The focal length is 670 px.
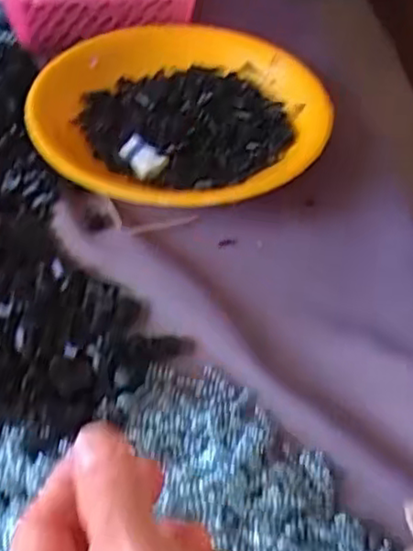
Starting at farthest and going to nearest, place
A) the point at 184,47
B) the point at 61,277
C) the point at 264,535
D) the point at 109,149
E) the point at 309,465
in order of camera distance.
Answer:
the point at 184,47, the point at 109,149, the point at 61,277, the point at 309,465, the point at 264,535

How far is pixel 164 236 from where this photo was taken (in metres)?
0.494

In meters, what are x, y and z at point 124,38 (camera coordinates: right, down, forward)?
(-0.076, -0.218, 0.595)

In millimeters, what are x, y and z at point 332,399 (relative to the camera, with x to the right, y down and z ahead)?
(74, 72, 409)

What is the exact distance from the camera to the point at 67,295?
1.463ft

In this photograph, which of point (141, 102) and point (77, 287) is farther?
point (141, 102)

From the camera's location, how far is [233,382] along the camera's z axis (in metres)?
0.414

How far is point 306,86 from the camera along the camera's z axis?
1.887 feet

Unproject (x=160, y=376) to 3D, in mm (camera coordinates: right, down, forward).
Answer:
(-28, 60, 413)

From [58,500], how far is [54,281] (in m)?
0.237

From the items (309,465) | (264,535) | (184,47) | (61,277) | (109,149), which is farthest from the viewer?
(184,47)

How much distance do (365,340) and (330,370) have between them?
3.5 centimetres

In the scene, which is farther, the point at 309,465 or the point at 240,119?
the point at 240,119

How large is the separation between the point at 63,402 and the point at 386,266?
246mm

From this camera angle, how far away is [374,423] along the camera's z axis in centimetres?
39.8

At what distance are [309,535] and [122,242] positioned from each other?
0.229 m

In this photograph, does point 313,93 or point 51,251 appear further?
point 313,93

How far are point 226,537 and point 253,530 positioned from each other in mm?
16

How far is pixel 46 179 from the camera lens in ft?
1.621

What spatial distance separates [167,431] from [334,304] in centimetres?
15.3

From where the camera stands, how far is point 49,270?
45.3 centimetres

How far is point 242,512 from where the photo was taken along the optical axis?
0.351 metres

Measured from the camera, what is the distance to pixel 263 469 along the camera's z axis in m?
0.378
